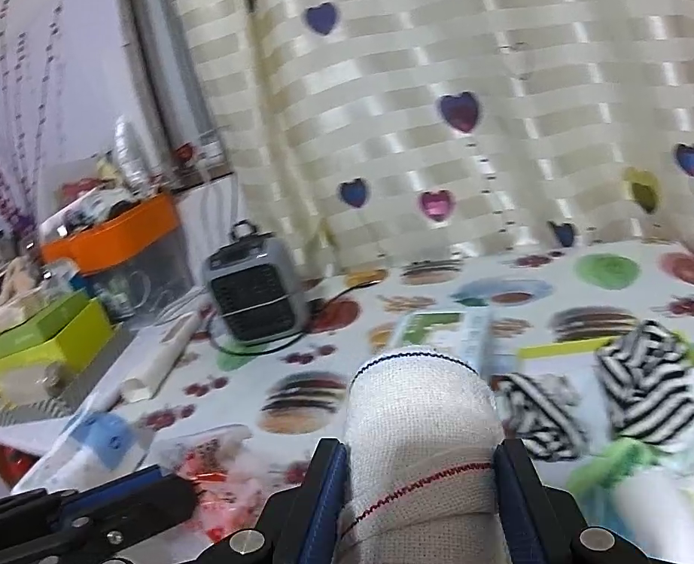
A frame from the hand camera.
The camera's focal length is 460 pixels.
The bandage roll near <423, 471> appears at a camera distance of 10.1 centimetres.
The camera sees the spot at <186, 297> at a depth of 90.7 centimetres.
Of the two, the spot at <281, 82> and the spot at <452, 469>, the one nearest the camera is the spot at <452, 469>.
From where the picture was taken, the spot at <103, 384> is about 66.7 centimetres away.
The spot at <375, 244> lies at roughly 72.6 centimetres from the camera.
Straight-line distance, the spot at <445, 129> to the bandage roll near <423, 471>: 62.9 centimetres.
Judging by eye, the spot at <133, 525> is 13.4 centimetres from the camera.
